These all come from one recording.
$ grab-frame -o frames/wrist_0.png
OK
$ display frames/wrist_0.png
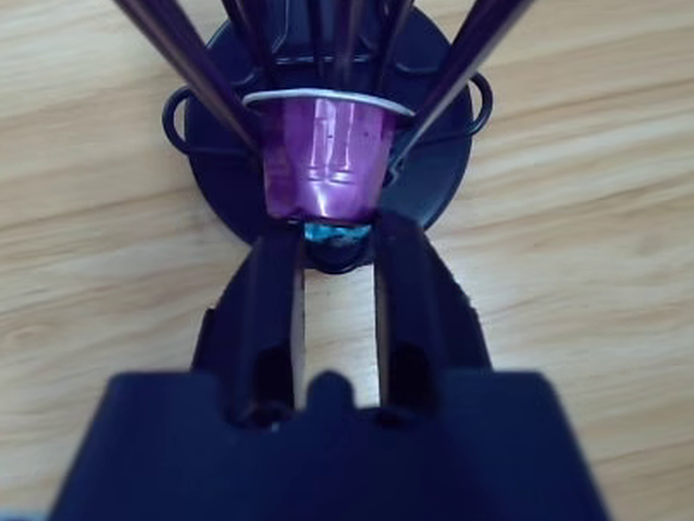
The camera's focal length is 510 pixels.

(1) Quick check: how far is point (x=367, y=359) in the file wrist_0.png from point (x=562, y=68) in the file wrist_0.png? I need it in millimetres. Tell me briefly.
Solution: Straight line: 140 millimetres.
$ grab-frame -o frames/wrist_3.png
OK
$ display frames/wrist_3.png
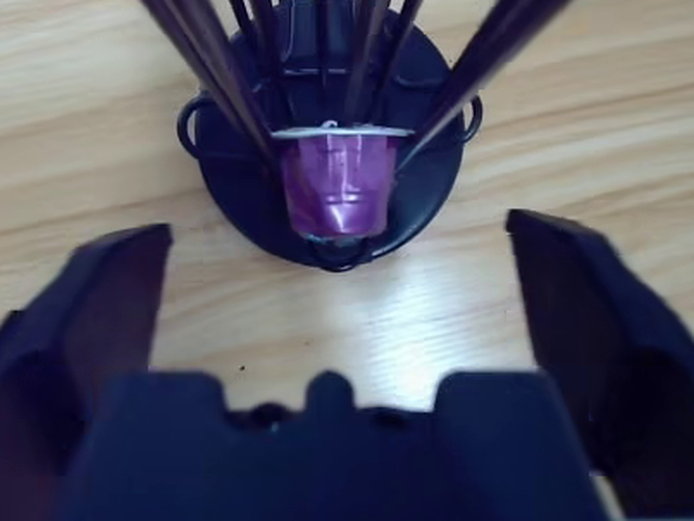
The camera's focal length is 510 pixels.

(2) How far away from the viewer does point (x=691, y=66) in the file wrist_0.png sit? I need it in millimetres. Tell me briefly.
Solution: Roughly 209 millimetres from the viewpoint.
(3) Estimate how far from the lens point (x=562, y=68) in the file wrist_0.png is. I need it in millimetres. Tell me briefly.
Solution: Its depth is about 206 millimetres.
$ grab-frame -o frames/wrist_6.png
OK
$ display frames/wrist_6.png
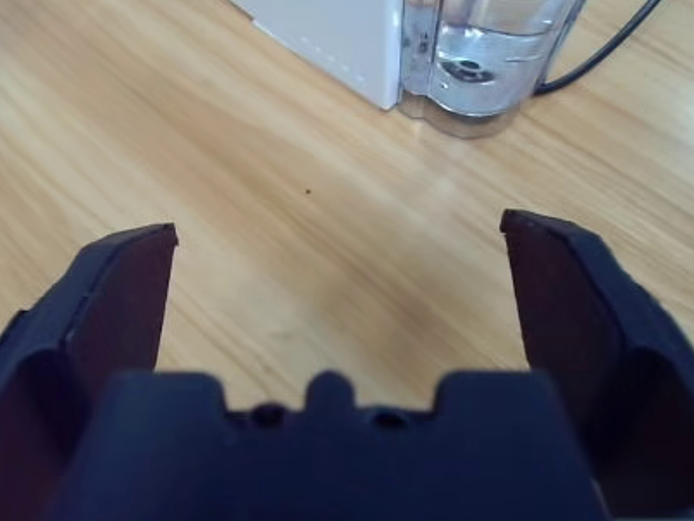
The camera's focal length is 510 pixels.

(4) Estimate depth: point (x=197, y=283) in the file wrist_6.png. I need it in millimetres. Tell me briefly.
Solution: Estimated at 304 millimetres.
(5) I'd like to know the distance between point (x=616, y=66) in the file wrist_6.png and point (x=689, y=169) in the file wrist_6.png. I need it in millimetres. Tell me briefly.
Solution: The distance is about 81 millimetres.
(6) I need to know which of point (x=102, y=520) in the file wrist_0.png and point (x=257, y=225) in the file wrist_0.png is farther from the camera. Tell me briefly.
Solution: Point (x=257, y=225) in the file wrist_0.png, I'd say.
